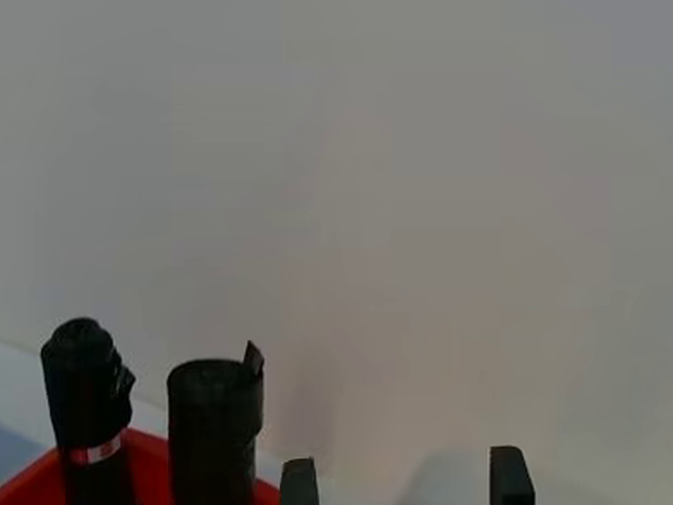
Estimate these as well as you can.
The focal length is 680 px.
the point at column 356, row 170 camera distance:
415 mm.
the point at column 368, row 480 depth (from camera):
503 mm.
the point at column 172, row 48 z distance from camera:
449 mm.
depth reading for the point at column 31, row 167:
555 mm.
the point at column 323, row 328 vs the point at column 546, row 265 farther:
The point at column 323, row 328.
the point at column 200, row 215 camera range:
488 mm.
